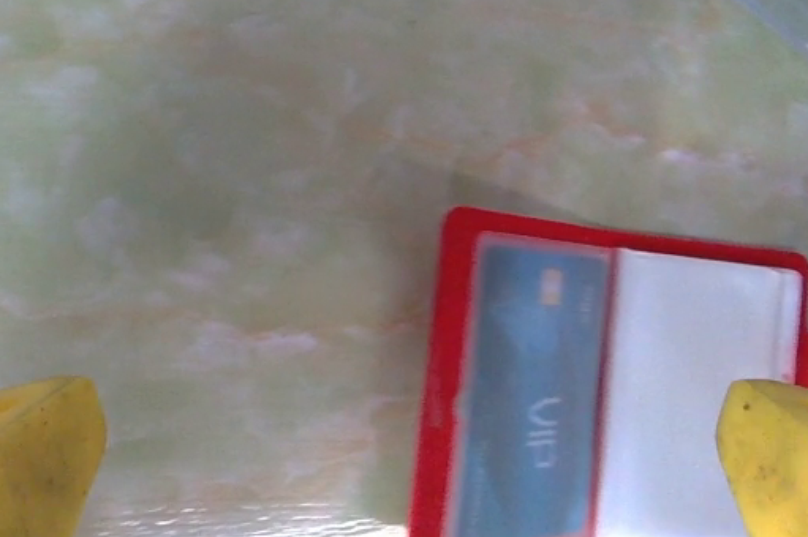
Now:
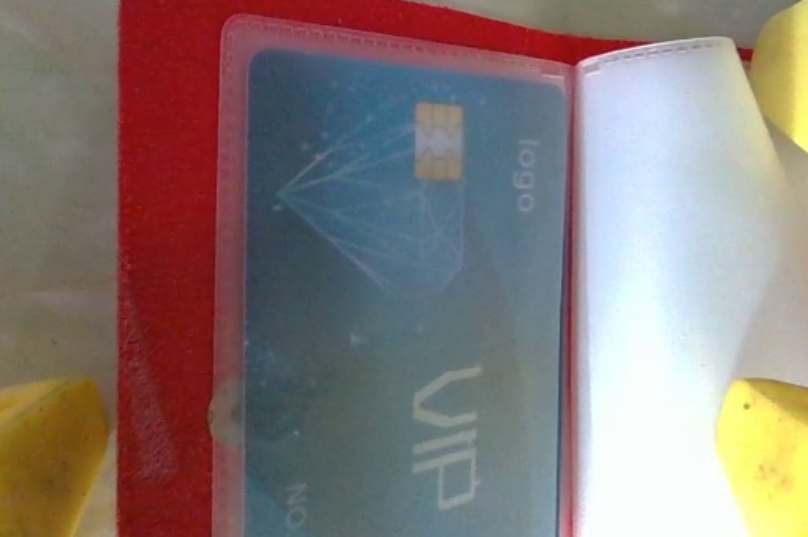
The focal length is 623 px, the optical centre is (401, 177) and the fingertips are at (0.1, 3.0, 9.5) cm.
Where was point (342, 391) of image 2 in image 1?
[504, 400]
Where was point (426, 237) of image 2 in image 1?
[543, 332]
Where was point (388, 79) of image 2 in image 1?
[534, 257]
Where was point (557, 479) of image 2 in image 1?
[589, 464]
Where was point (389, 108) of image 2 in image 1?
[534, 270]
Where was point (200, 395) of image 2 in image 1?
[453, 393]
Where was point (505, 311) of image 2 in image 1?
[569, 369]
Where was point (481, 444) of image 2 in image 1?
[557, 438]
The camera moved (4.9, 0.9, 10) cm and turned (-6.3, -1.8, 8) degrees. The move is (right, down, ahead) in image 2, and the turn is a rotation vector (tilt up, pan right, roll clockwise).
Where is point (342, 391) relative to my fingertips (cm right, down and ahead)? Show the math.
Same point in image 1: (504, 400)
Lens distortion: small
Corrected for the turn = (504, 400) rotated by (6.3, 1.8, -8) degrees = (545, 310)
Parallax in x = 545 - 342 = 203 px
Pixels from centre = 545 - 401 = 144 px
Depth = (focal length · move right - pixels from centre · move ahead) / parallax = (623 · 4.9 - 144 · 10) / 203 = (3052.7 - 1440) / 203 = 1612.7 / 203 = 7.9 cm
Right of the camera = (x - centre x) · depth / focal length = (342 - 401) · 7.9 / 623 = -0.7 cm
Down from the camera = (y - centre y) · depth / focal length = (391 - 177) · 7.9 / 623 = 2.7 cm
Offset = (right, down, depth) - fingertips = (-0.7, 2.7, 7.9) - (0.1, 3.0, 9.5) = (-0.8, -0.3, -1.6) cm
Between the fingers? yes
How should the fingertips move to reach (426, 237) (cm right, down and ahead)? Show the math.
Same point in image 1: (543, 332)
Lens distortion: small
Corrected for the turn = (543, 332) rotated by (6.3, 1.8, -8) degrees = (576, 240)
Parallax in x = 576 - 426 = 150 px
Pixels from centre = 576 - 401 = 175 px
Depth = (focal length · move right - pixels from centre · move ahead) / parallax = (623 · 4.9 - 175 · 10) / 150 = (3052.7 - 1750) / 150 = 1302.7 / 150 = 8.7 cm
Right of the camera = (x - centre x) · depth / focal length = (426 - 401) · 8.7 / 623 = 0.3 cm
Down from the camera = (y - centre y) · depth / focal length = (237 - 177) · 8.7 / 623 = 0.8 cm
Offset = (right, down, depth) - fingertips = (0.3, 0.8, 8.7) - (0.1, 3.0, 9.5) = (0.2, -2.2, -0.8) cm
Between the fingers? no
